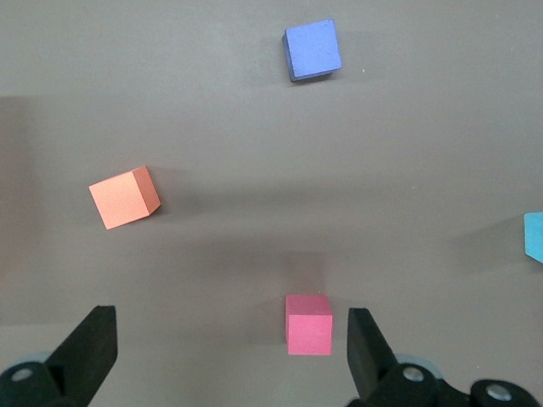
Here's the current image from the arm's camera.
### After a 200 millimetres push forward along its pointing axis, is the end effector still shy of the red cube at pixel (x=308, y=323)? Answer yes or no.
Yes

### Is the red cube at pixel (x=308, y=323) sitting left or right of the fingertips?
Right

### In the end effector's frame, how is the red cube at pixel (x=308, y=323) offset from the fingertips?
Right 76 millimetres; down 174 millimetres; forward 342 millimetres

